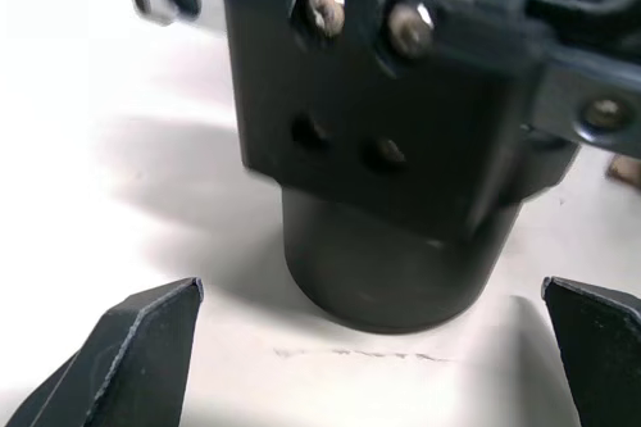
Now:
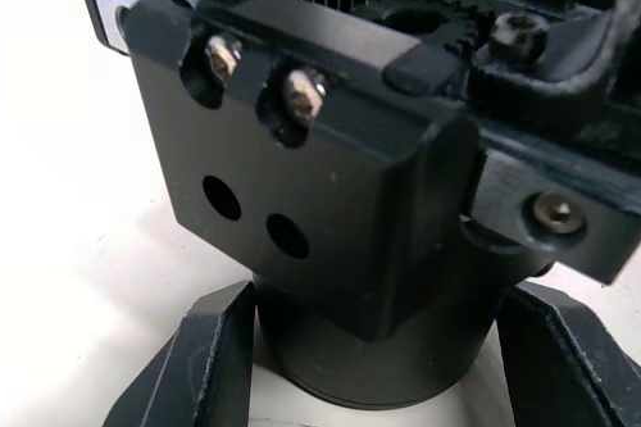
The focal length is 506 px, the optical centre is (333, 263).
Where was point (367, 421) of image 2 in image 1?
[388, 337]
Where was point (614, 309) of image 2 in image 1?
[573, 219]
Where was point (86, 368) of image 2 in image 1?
hidden
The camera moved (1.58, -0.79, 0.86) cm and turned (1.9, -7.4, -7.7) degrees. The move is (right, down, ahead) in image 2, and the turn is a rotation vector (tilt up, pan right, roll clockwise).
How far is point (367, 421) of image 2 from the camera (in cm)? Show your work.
In image 1: (388, 337)
Lens distortion: small
With the camera's turn undone = (388, 337) rotated by (-1.9, 7.4, 7.7) degrees = (444, 367)
Shift in x = 444 − 367 = 77 px
Pixels from centre = 444 − 333 = 111 px
Depth = (focal length × move right − pixels from centre × move ahead) ÷ shift = (506 × 1.58 − 111 × 0.86) ÷ 77 = (799.48 − 95.46) ÷ 77 = 704.02 ÷ 77 = 9.1 cm
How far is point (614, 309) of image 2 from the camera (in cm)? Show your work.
In image 1: (573, 219)
Lens distortion: small
With the camera's turn undone = (573, 219) rotated by (-1.9, 7.4, 7.7) degrees = (661, 273)
Shift in x = 661 − 614 = 47 px
Pixels from centre = 661 − 333 = 328 px
Depth = (focal length × move right − pixels from centre × move ahead) ÷ shift = (506 × 1.58 − 328 × 0.86) ÷ 47 = (799.48 − 282.08) ÷ 47 = 517.4 ÷ 47 = 11.0 cm
